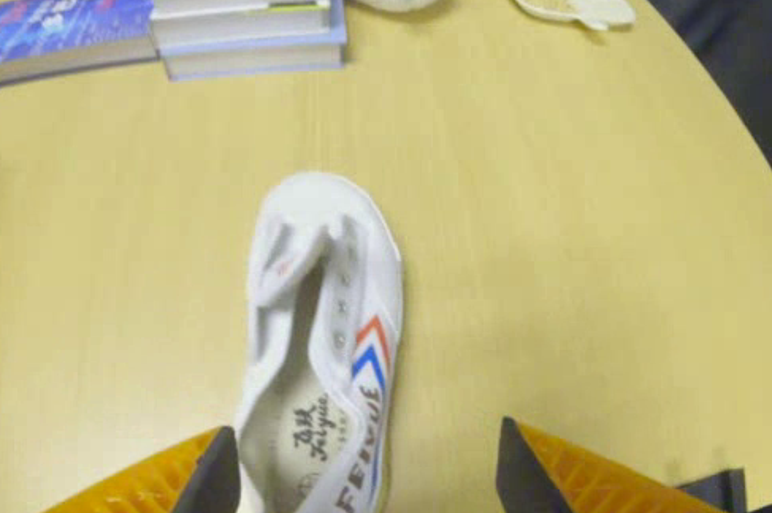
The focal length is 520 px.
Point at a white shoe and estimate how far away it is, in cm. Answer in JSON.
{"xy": [319, 360], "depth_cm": 23.7}
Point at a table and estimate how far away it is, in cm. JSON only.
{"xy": [609, 255], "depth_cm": 34.3}
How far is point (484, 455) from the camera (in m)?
0.268
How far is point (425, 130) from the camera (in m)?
0.404
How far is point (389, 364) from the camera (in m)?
0.261
